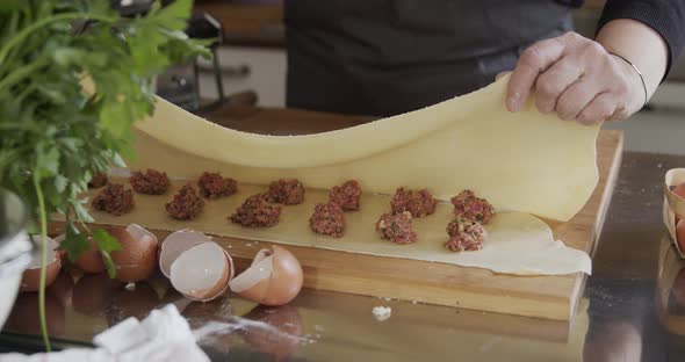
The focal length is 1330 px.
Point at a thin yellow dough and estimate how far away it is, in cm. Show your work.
Pixel: (362, 238)
Edge pixels: (94, 214), (589, 259)
Size in pixels = √((589 − 94)² + (259 − 214)²) = 497 px
Real size ≈ 40.7 cm
Depth = focal length × real size / size in pixels = 1330 × 40.7 / 497 = 108.9 cm
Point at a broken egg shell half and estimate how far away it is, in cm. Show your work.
Pixel: (269, 277)
Edge pixels: (233, 291), (301, 266)
Size in pixels = √((301 − 233)² + (291 − 266)²) = 72 px
Real size ≈ 5.4 cm
Depth = focal length × real size / size in pixels = 1330 × 5.4 / 72 = 99.8 cm
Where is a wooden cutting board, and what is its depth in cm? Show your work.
Pixel: (431, 274)
Edge pixels: (55, 223), (584, 279)
Size in pixels = √((584 − 55)² + (279 − 223)²) = 532 px
Real size ≈ 41.0 cm
Depth = focal length × real size / size in pixels = 1330 × 41.0 / 532 = 102.5 cm
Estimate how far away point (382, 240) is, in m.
1.085
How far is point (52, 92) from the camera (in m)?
0.828
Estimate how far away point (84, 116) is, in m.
0.853
